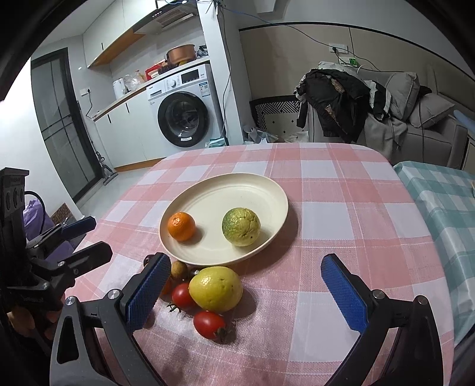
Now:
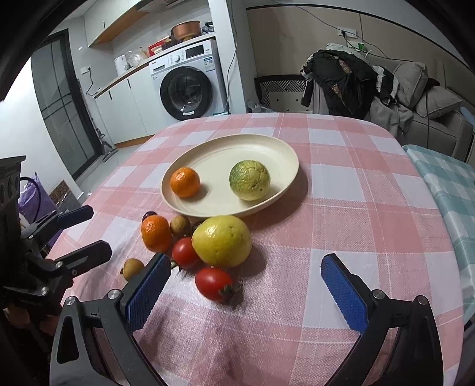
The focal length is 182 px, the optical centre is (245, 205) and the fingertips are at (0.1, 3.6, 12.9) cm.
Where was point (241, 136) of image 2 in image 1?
[234, 175]
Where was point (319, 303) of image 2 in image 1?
[304, 341]
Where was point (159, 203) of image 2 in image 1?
[158, 244]
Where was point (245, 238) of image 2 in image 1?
[236, 287]
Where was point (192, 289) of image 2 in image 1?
[191, 328]
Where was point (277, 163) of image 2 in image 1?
[268, 203]
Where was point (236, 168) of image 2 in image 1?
[228, 217]
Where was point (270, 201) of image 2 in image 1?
[260, 248]
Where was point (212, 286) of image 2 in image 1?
[207, 328]
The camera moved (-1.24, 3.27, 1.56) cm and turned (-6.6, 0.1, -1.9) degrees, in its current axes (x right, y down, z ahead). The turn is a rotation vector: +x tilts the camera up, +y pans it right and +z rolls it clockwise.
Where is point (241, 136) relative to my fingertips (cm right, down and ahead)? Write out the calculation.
Match in image 1: (234, 175)
Lens distortion: too large to triangulate
Estimated depth: about 33.8 cm
Right of the camera: about -0.8 cm
Down from the camera: about -13.3 cm
From the fingertips = (right, down, depth) - fingertips = (-0.8, -13.3, 33.8) - (0.1, 3.6, 12.9) = (-0.9, -16.9, 20.9) cm
Is that point where the fingertips would close? no
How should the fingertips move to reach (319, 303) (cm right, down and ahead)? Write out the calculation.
Match in image 1: (304, 341)
Lens distortion: too large to triangulate
Estimated depth: about 13.9 cm
Right of the camera: about 6.8 cm
Down from the camera: about 9.0 cm
From the fingertips = (right, down, depth) - fingertips = (6.8, 9.0, 13.9) - (0.1, 3.6, 12.9) = (6.7, 5.4, 1.0) cm
Is that point where the fingertips would close? no
